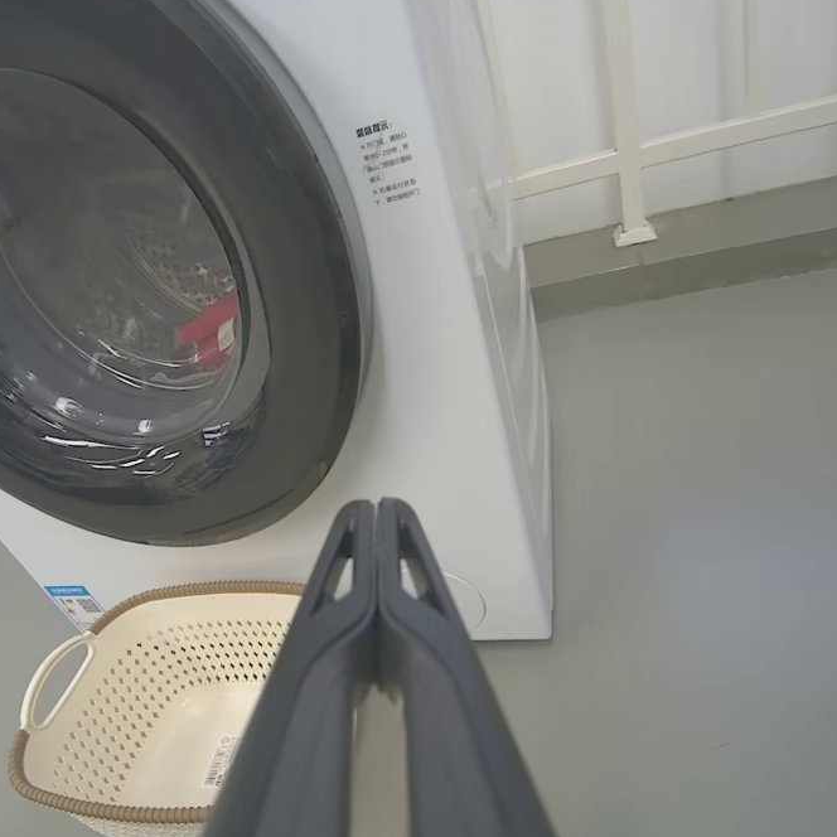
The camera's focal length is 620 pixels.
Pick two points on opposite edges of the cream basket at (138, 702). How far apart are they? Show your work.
True span: about 22.3 cm
Edges: (87, 825), (188, 585)
Span in the image = sqrt((188 - 87)^2 + (825 - 585)^2) = 260 px
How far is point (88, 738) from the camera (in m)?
0.57
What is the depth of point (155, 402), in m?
0.55
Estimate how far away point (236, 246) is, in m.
0.36
